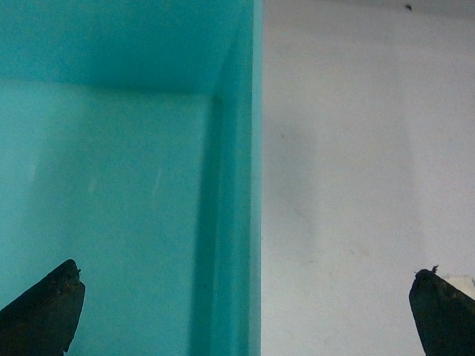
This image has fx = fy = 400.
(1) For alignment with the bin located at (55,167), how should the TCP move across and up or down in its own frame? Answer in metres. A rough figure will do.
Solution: Left: 0.11 m, then down: 0.05 m.
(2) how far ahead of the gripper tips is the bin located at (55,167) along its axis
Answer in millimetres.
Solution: Around 148 mm.
